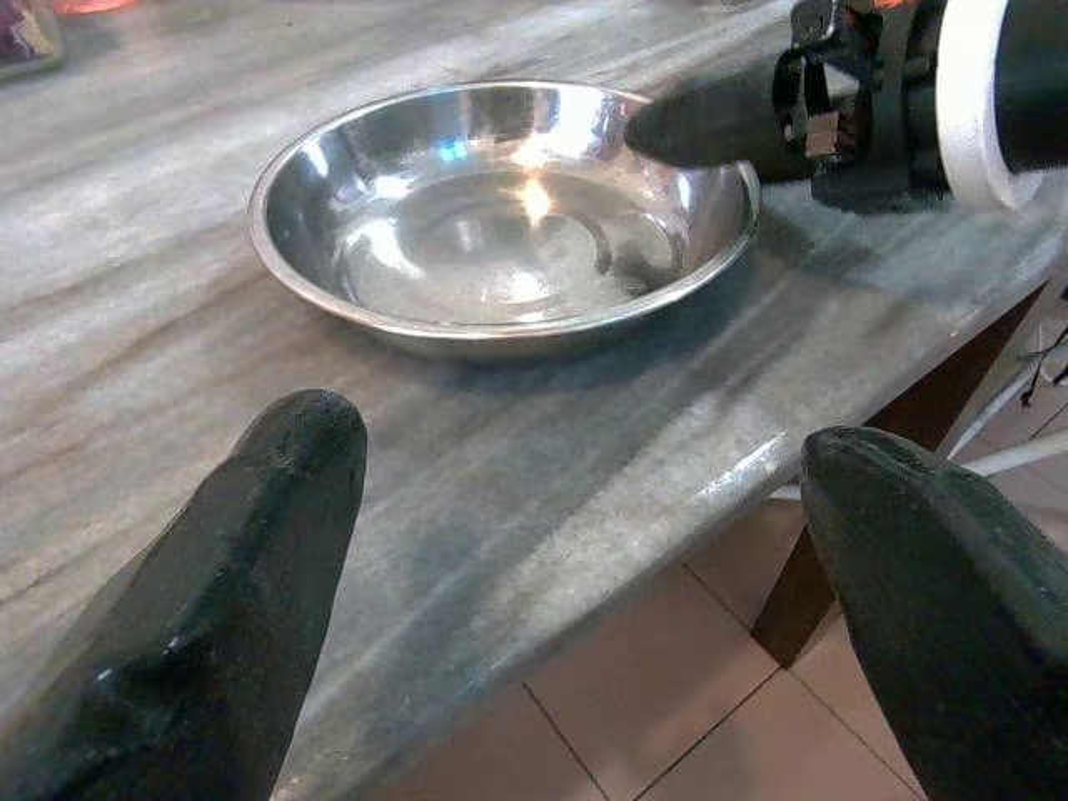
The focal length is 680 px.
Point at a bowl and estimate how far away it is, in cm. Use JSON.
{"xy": [486, 232], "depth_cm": 22.8}
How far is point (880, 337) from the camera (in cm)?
18.9
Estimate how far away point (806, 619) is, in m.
0.766
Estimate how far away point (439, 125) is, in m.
0.261
